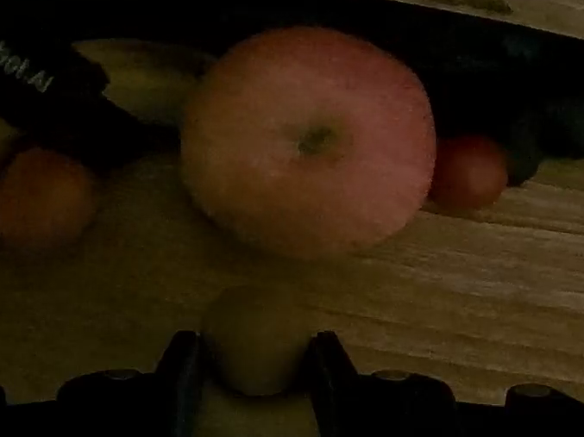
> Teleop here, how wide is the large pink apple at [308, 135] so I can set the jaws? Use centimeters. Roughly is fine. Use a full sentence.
The breadth of the large pink apple at [308, 135] is about 6cm.
